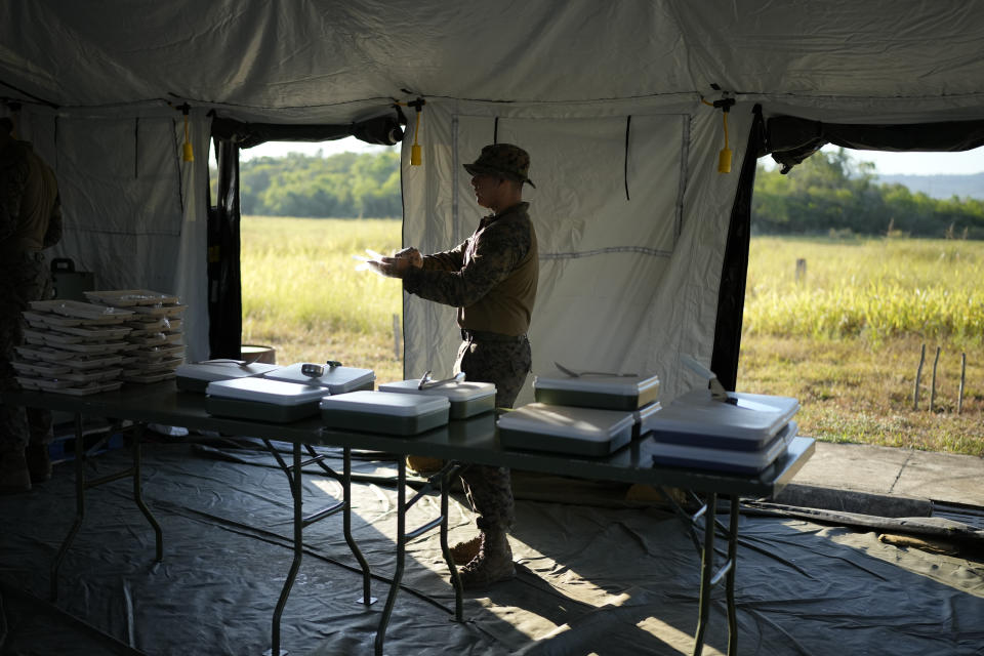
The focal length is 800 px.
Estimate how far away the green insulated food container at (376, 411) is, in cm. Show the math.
Opposite edges: (320, 408), (449, 418)
True size ≈ 36.0 cm
Size in pixels = √((449 - 320)² + (418 - 408)²) = 129 px
Depth = focal length · true size / size in pixels = 800 · 36.0 / 129 = 223.3 cm
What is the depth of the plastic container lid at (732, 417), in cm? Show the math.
Opposite edges: (651, 416), (788, 424)
True size ≈ 33.6 cm
Size in pixels = √((788 - 651)² + (424 - 416)²) = 137 px
Depth = focal length · true size / size in pixels = 800 · 33.6 / 137 = 196.2 cm
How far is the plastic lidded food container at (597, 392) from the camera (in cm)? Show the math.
Opposite edges: (533, 389), (658, 393)
True size ≈ 36.2 cm
Size in pixels = √((658 - 533)² + (393 - 389)²) = 125 px
Depth = focal length · true size / size in pixels = 800 · 36.2 / 125 = 231.7 cm
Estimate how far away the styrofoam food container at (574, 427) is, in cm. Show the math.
Opposite edges: (496, 422), (632, 436)
True size ≈ 35.1 cm
Size in pixels = √((632 - 496)² + (436 - 422)²) = 137 px
Depth = focal length · true size / size in pixels = 800 · 35.1 / 137 = 205.0 cm
